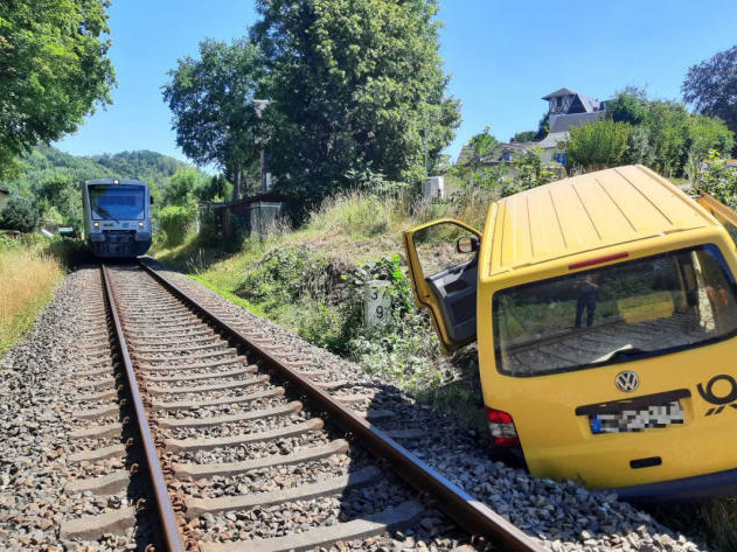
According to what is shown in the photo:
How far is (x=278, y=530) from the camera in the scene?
329 cm

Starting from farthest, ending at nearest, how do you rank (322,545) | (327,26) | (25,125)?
(327,26), (25,125), (322,545)

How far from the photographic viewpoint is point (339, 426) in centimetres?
478

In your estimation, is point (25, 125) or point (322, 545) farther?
point (25, 125)

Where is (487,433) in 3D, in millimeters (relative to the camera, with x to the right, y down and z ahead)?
(983, 1300, 4644)

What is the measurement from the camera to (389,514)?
335 cm

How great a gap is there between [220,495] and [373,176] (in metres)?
20.5

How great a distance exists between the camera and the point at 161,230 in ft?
108

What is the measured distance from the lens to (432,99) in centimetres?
3030

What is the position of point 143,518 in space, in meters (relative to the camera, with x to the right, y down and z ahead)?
(-1.36, 1.47, 3.46)

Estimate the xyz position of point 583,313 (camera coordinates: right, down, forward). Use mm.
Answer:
(1337, 232, 3485)

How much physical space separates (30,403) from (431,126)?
2334 cm

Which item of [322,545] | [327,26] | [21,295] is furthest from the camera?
[327,26]

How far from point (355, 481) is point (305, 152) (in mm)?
22659

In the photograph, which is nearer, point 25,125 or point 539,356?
point 539,356

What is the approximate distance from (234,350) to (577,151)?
33.1 ft

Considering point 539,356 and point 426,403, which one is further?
point 426,403

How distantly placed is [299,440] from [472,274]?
2347 mm

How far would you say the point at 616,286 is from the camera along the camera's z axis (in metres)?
3.36

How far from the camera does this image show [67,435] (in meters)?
4.82

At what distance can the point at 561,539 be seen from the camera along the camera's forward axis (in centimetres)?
294

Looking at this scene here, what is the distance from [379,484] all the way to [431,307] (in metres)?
2.02

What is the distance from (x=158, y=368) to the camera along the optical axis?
6848mm
